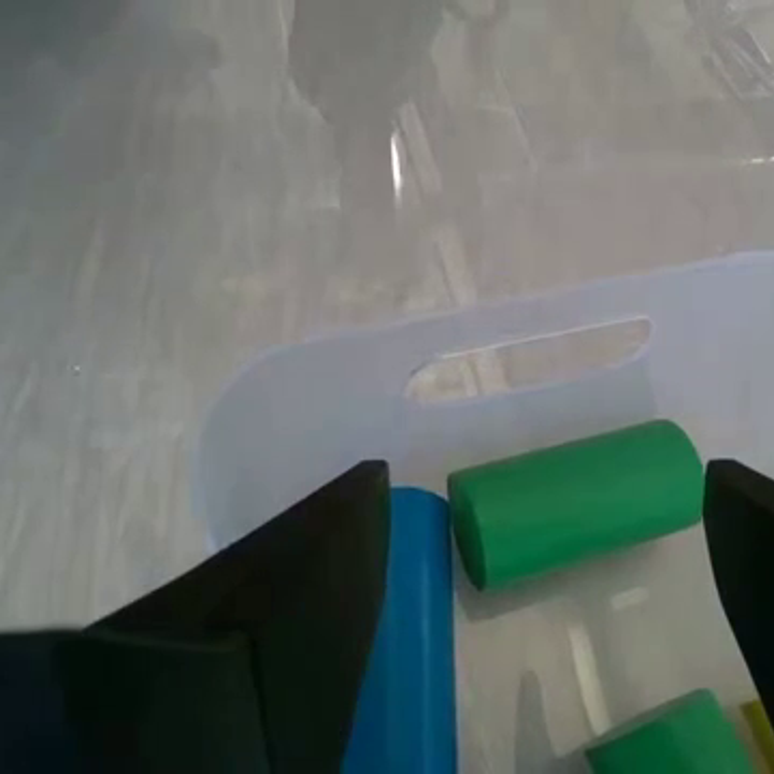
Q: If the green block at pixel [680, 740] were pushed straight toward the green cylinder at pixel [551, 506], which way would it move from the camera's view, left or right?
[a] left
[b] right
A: a
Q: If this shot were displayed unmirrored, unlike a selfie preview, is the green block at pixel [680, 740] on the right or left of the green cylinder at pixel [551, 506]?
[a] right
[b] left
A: a
